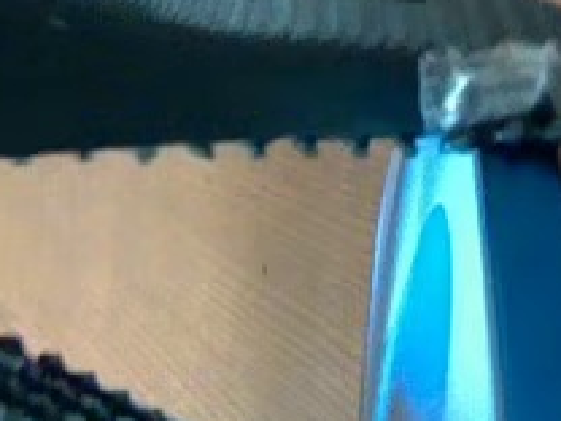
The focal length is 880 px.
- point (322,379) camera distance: 30.4cm
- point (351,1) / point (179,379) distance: 34.8cm
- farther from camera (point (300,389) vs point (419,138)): point (300,389)
